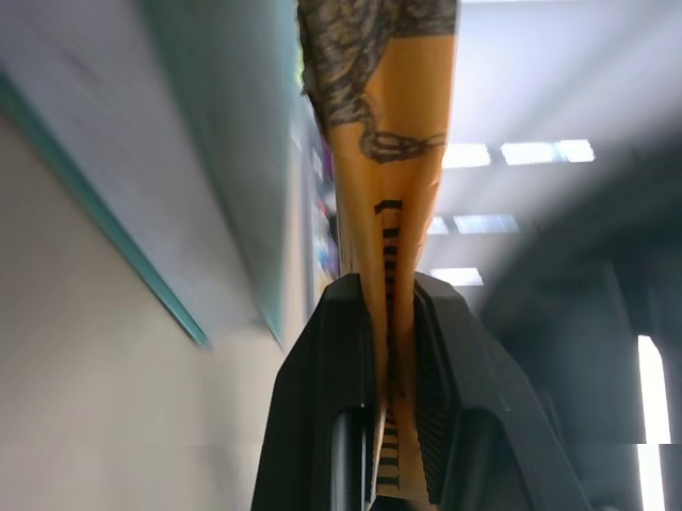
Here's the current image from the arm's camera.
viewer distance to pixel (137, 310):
11.8 cm.
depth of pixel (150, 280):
12.3 cm.
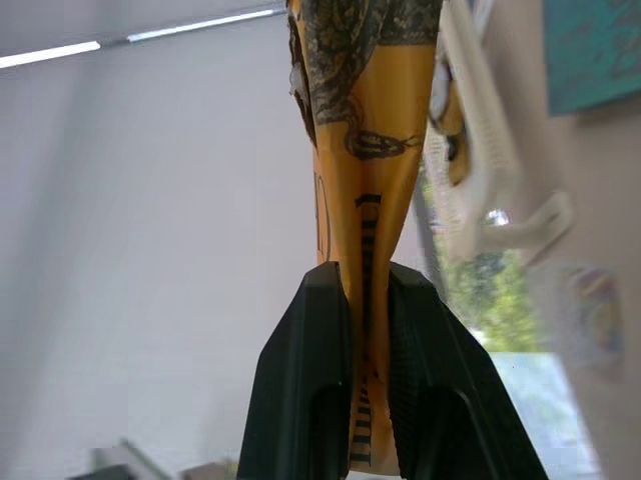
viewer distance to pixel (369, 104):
6.6 cm.
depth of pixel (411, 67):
6.5 cm.
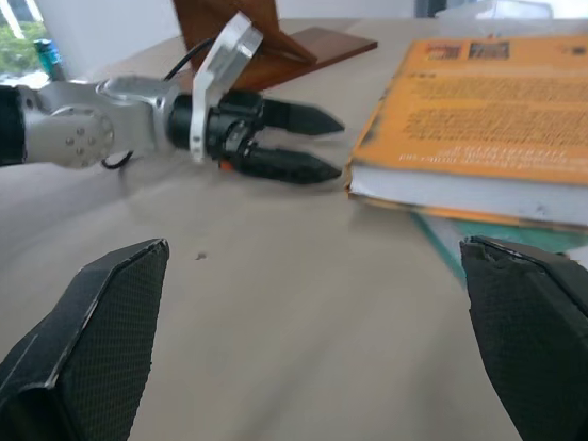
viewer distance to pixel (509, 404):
8.0 cm.
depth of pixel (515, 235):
22.4 cm.
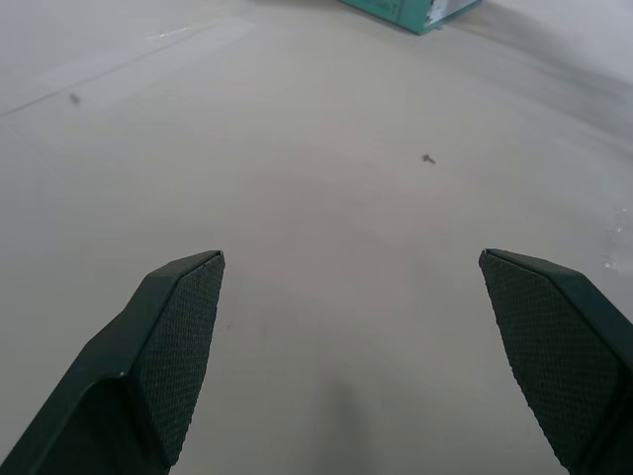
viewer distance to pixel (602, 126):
26.9 cm.
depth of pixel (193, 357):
7.8 cm.
